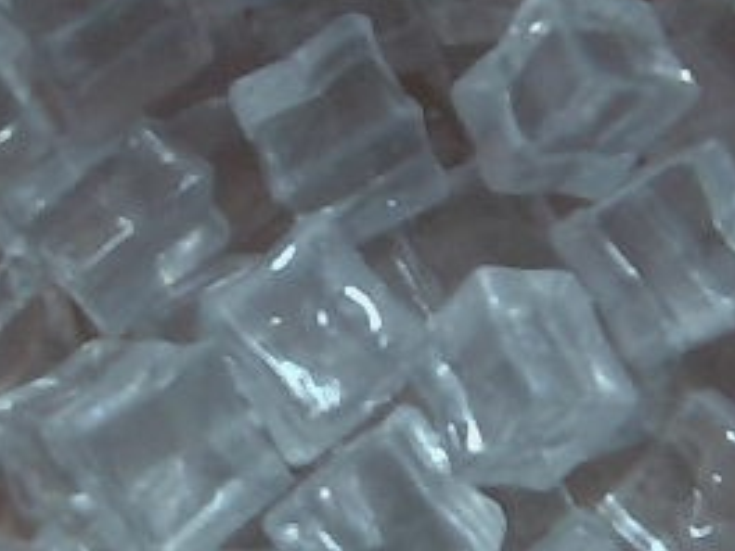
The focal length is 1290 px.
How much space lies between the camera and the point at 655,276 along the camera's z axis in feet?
0.60

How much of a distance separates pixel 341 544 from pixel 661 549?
0.155 ft

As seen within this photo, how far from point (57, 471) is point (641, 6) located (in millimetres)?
103

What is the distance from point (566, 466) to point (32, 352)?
0.252ft

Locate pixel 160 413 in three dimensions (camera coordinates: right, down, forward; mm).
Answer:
(-28, 19, 175)

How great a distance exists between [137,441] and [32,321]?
2.3 cm

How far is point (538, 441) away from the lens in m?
0.18

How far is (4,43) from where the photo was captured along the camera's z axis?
165 millimetres

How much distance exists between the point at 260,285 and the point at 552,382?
0.138 feet

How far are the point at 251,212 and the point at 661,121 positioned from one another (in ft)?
0.19

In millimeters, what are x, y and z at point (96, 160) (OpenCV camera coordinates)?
(-37, -16, 175)

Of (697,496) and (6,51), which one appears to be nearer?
(6,51)

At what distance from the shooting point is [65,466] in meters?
0.17

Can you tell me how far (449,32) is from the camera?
0.18m

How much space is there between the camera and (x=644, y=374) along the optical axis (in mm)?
184

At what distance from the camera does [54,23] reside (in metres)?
0.17

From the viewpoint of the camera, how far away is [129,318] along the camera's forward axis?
179 mm

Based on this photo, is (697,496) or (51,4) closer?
(51,4)

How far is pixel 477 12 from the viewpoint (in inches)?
6.96

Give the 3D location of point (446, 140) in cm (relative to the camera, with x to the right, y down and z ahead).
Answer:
(1.1, -1.9, 18.4)
